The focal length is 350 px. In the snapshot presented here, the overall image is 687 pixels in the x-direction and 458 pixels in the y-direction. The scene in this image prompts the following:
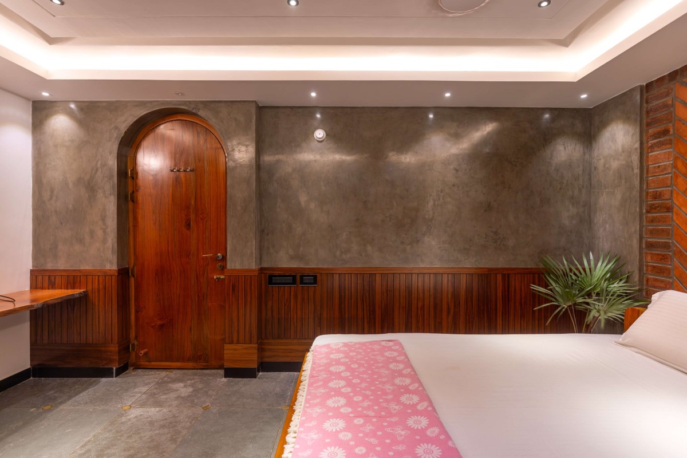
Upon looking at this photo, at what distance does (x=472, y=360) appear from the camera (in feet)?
6.59

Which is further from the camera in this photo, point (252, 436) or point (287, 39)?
point (287, 39)

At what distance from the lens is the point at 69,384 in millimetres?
3305

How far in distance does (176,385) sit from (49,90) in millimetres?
3027

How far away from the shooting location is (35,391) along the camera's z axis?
3.14m

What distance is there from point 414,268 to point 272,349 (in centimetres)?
173

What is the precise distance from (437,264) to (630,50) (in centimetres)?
234

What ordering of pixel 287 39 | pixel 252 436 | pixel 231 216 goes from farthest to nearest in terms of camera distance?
pixel 231 216 > pixel 287 39 > pixel 252 436

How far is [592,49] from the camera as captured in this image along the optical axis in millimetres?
2957

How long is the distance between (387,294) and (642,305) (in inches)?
90.1

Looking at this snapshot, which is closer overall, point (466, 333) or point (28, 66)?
point (28, 66)

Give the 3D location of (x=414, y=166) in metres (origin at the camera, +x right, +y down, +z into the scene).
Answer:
(0.77, -0.67, 3.74)

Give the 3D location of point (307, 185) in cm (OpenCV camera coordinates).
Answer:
(-39, -47, 373)

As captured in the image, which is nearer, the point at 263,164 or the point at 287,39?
the point at 287,39

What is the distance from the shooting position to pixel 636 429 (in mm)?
1335

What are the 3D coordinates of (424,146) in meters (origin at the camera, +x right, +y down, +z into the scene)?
(0.87, -0.89, 3.73)

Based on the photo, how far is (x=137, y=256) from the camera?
146 inches

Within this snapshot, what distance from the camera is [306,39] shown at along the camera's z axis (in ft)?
9.53

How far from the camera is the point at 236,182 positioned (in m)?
3.53

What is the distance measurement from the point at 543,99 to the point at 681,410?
296 cm

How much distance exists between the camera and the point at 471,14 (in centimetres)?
249

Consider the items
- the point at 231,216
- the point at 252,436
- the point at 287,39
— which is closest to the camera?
the point at 252,436

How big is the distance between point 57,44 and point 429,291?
13.4ft
